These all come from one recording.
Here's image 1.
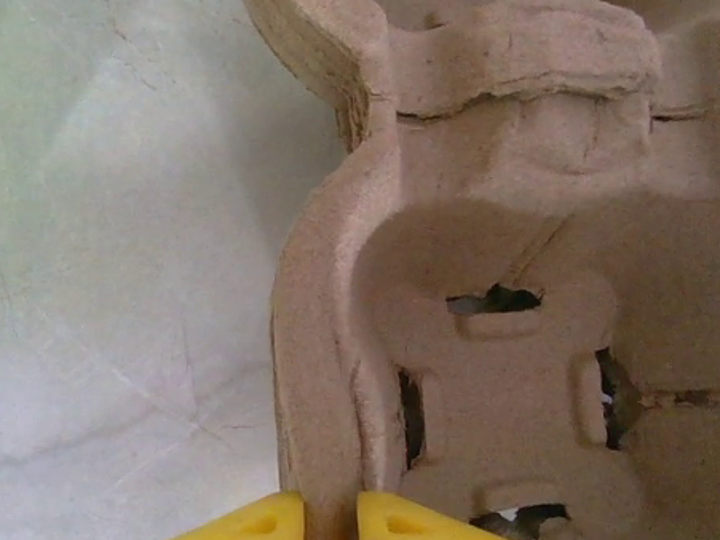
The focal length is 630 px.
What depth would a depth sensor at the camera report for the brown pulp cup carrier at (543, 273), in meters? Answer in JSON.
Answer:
{"value_m": 0.132}
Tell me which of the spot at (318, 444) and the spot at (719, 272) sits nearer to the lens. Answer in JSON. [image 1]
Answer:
{"value": "spot at (318, 444)"}
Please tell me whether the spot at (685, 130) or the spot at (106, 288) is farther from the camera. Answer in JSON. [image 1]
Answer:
{"value": "spot at (106, 288)"}
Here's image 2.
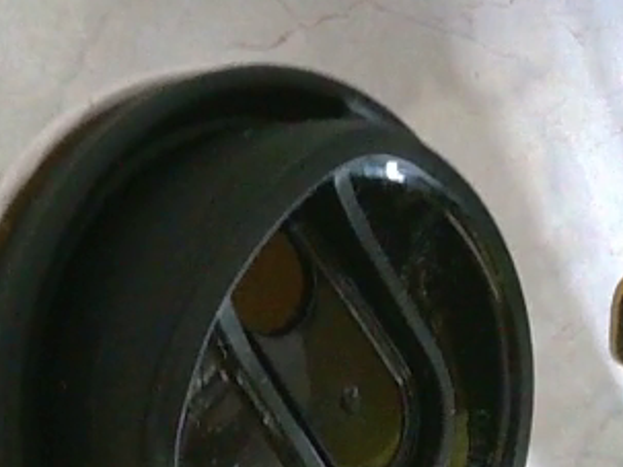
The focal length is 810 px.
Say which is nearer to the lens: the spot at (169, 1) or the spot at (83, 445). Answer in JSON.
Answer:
{"value": "spot at (83, 445)"}
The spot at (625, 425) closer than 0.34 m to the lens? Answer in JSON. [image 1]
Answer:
{"value": true}
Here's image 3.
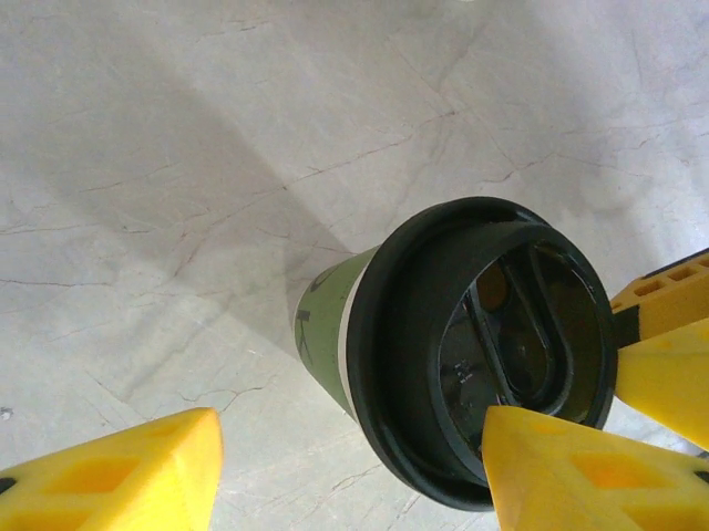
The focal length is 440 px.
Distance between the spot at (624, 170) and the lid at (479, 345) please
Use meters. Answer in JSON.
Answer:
{"value_m": 0.282}
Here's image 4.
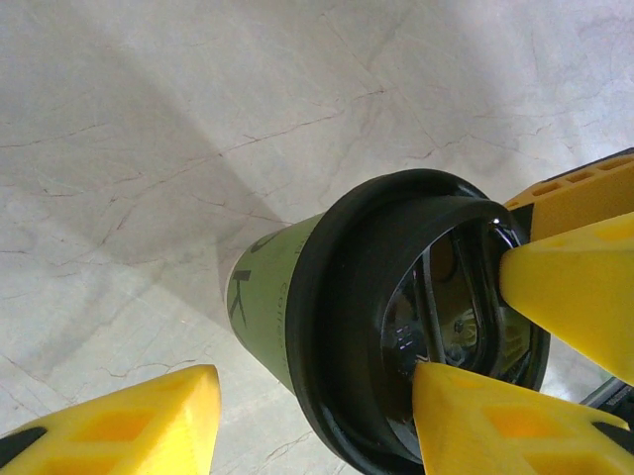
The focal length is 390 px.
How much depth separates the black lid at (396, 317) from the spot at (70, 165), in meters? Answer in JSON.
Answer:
{"value_m": 0.065}
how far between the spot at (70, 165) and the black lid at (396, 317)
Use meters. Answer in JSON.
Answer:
{"value_m": 0.148}
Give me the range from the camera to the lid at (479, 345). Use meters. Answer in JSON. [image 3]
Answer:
{"value_m": 0.115}
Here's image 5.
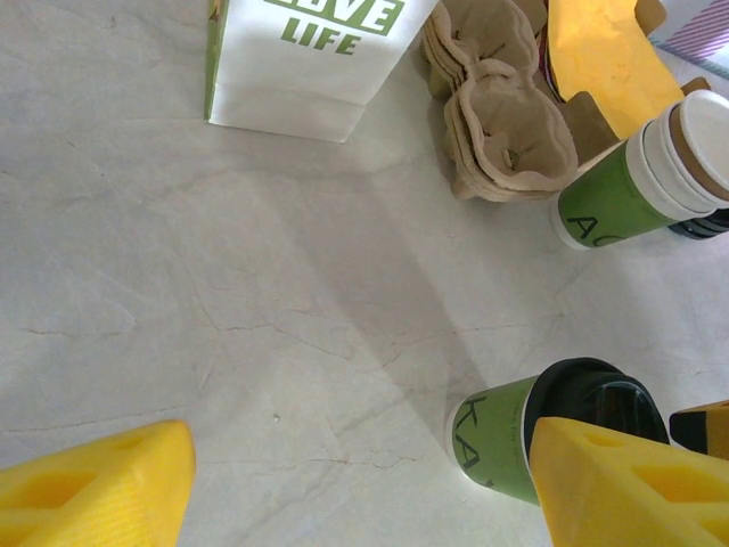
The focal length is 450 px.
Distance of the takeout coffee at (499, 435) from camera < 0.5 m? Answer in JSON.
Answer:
{"value": true}
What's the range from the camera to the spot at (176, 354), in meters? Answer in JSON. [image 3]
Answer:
{"value_m": 0.198}
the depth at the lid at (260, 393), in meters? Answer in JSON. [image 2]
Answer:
{"value_m": 0.098}
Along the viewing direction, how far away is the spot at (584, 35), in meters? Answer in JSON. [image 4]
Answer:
{"value_m": 0.383}
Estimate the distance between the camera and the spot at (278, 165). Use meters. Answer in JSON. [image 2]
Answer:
{"value_m": 0.097}
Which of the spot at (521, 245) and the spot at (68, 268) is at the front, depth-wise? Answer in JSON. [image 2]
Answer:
{"value": "spot at (68, 268)"}
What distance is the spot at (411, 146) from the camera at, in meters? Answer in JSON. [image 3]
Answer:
{"value_m": 0.251}
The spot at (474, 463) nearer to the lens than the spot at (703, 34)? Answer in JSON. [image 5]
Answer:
{"value": true}
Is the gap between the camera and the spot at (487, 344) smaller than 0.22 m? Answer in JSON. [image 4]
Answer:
{"value": true}
